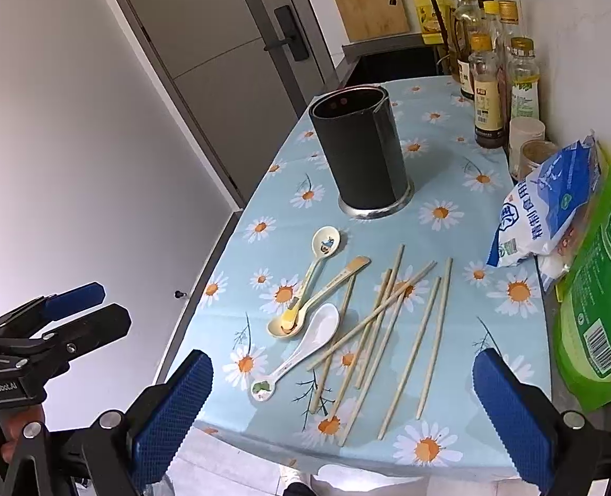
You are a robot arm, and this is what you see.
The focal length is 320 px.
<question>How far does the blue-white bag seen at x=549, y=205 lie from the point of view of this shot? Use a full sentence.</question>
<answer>From the viewpoint of this photo, the blue-white bag seen at x=549, y=205 is 26.6 cm away.</answer>
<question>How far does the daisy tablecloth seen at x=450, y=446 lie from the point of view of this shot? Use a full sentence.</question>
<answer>From the viewpoint of this photo, the daisy tablecloth seen at x=450, y=446 is 22.5 cm away.</answer>
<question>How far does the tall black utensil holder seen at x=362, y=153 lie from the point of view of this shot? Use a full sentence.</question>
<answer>From the viewpoint of this photo, the tall black utensil holder seen at x=362, y=153 is 39.0 cm away.</answer>
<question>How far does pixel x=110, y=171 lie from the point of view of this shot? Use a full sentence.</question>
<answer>From the viewpoint of this photo, pixel x=110, y=171 is 132.9 cm away.</answer>
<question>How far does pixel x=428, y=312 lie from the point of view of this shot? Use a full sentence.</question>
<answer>From the viewpoint of this photo, pixel x=428, y=312 is 32.5 cm away.</answer>
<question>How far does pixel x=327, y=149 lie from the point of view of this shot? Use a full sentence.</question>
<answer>From the viewpoint of this photo, pixel x=327, y=149 is 41.1 cm away.</answer>
